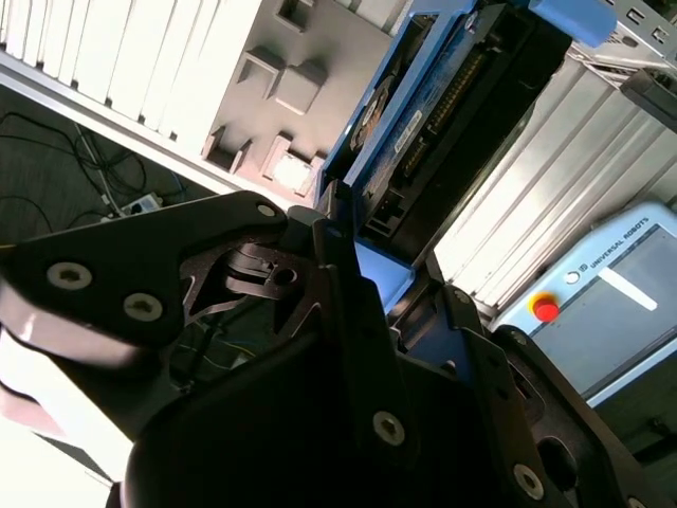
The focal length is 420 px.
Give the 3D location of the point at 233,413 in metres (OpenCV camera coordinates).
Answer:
(-0.016, 0.025, 0.064)

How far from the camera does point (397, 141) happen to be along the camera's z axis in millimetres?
142

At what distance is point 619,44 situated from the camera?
1.005ft

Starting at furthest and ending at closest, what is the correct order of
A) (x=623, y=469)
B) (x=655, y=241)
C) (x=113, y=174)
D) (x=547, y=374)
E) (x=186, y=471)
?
(x=113, y=174) > (x=655, y=241) > (x=547, y=374) > (x=623, y=469) > (x=186, y=471)

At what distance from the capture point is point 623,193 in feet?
1.639

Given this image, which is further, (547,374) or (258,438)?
(547,374)

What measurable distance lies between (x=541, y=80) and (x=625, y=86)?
0.940 feet

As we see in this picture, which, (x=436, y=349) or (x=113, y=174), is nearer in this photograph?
(x=436, y=349)

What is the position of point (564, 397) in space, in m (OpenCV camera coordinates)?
(0.057, 0.037, 0.105)

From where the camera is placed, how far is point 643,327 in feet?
1.822

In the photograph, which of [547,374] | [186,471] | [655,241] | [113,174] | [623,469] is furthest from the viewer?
[113,174]

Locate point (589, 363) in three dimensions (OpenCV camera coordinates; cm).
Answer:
(36.0, 15.9, 59.0)

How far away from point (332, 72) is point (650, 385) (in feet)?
6.450

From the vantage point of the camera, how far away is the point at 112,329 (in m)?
0.063

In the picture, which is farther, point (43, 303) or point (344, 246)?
point (344, 246)

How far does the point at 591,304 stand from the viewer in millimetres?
542

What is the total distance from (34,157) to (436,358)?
167.5 centimetres

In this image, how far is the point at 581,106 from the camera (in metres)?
0.455

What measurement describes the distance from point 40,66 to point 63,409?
21.48 inches

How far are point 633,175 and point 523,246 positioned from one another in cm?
14.6

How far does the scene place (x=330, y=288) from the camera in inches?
3.66

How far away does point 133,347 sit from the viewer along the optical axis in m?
0.063

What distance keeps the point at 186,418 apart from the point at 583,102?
1.715 ft
